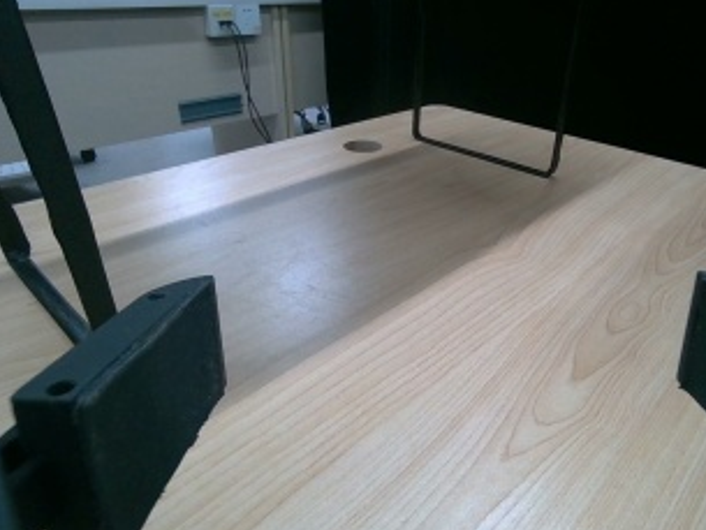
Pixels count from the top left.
For this image, determine the depth of point 216,140.
(A) 43.8 in
(B) 197.5 in
(C) 93.0 in
Answer:
C
Depth ordering question: point 144,153 in front of point 702,392 relative to the camera?
(A) No
(B) Yes
Answer:
A
what depth is point 362,392 at
(A) 4.1 in
(B) 11.5 in
(C) 6.9 in
Answer:
B
How far is point 656,487 away from point 702,392?
(A) 15.7 in
(B) 7.2 in
Answer:
B
Could you check which is nearer to the camera, point 295,42 or point 547,98?
(A) point 547,98
(B) point 295,42
Answer:
A
